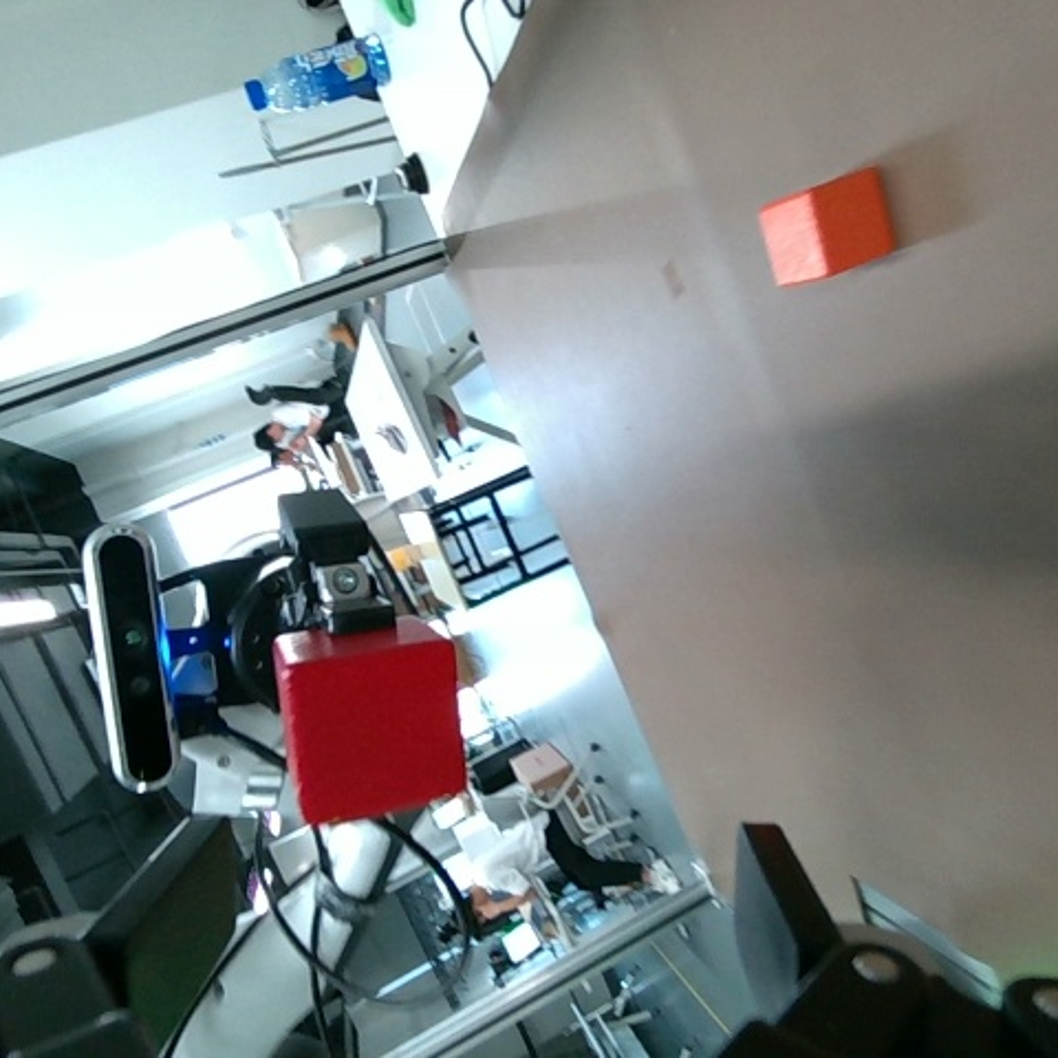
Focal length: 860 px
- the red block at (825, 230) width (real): 4.7 cm
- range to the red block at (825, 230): 47.6 cm
